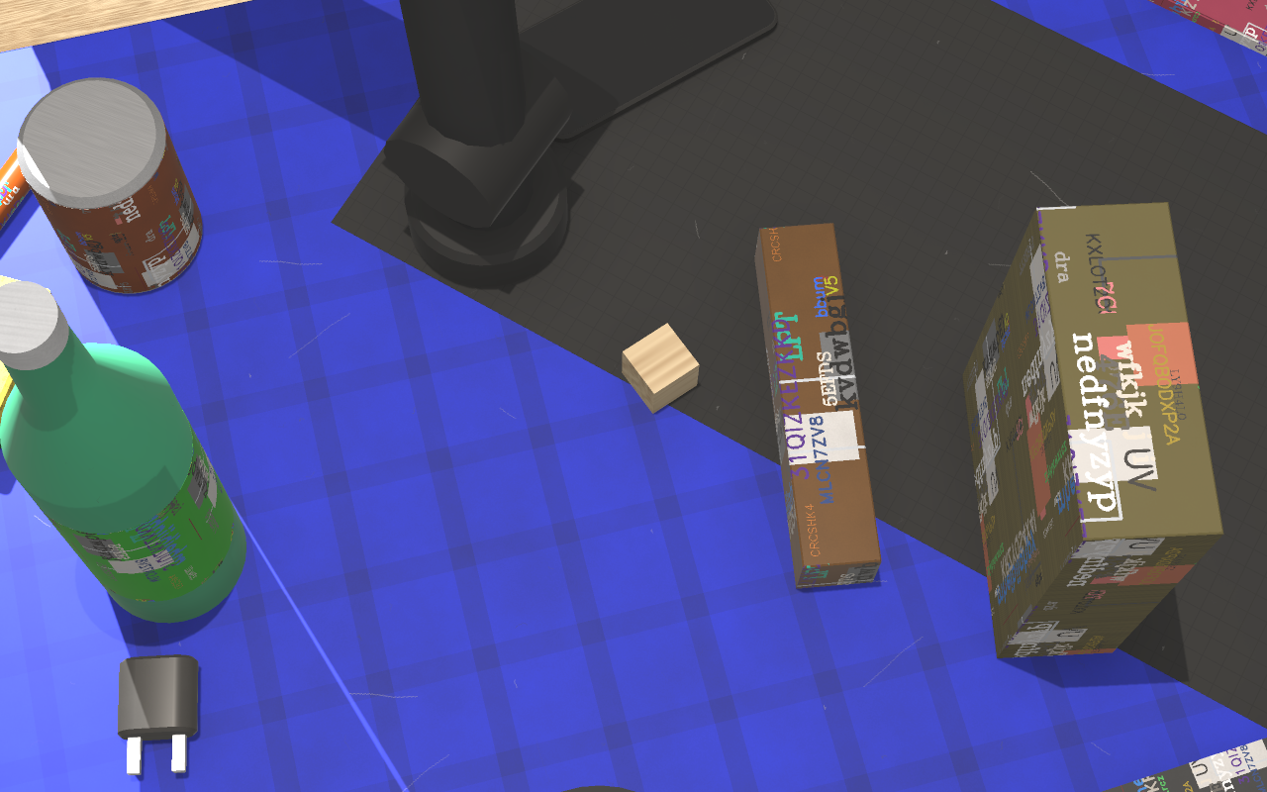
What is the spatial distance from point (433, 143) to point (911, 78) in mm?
311

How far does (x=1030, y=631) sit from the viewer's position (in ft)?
3.247

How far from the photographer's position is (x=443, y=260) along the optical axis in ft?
3.573

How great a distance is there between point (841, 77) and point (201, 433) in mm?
410

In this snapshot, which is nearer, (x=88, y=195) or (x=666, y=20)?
(x=88, y=195)

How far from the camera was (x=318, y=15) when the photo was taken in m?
1.172

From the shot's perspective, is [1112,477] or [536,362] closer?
[1112,477]

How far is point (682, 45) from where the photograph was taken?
1.159 metres

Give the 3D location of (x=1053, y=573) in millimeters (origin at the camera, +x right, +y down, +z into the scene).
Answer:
(187, 79, 907)

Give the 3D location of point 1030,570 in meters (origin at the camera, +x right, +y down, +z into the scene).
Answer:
(0.185, 0.082, 0.952)

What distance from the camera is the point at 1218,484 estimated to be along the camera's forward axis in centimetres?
107.5

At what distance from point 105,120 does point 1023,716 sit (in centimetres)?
55.0

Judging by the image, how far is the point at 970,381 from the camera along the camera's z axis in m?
1.073

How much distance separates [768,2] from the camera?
3.838 ft

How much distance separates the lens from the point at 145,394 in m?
0.862

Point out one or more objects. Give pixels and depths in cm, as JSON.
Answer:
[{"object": "block", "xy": [659, 368], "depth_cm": 106.3}]

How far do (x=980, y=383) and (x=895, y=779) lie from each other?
206 mm
